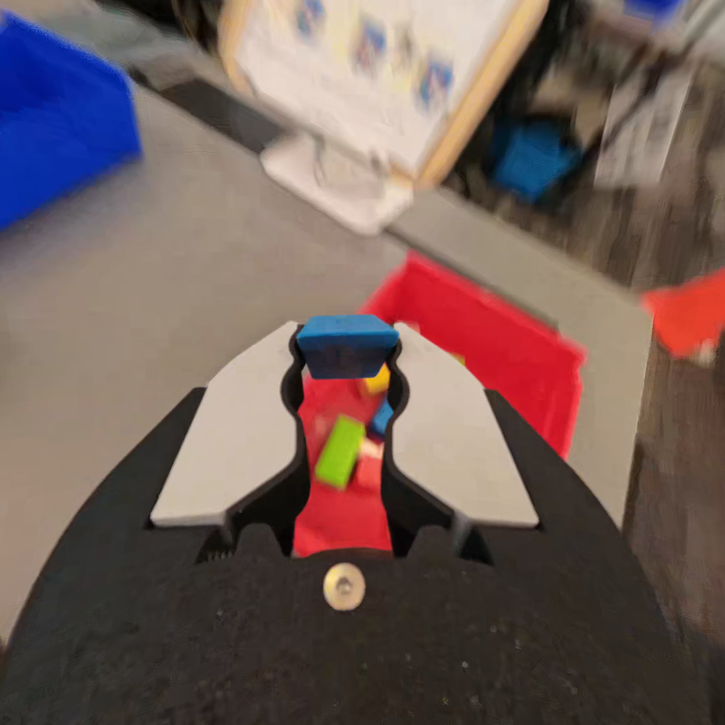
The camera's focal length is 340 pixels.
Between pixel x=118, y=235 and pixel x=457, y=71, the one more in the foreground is pixel x=457, y=71.
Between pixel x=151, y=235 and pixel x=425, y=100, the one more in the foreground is pixel x=425, y=100.
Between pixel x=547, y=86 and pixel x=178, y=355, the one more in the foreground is pixel x=178, y=355.
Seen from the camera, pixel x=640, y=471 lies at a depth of 1242 mm.
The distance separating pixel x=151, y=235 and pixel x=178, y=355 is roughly 188 mm.
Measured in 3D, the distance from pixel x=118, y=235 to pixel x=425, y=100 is 406 mm.
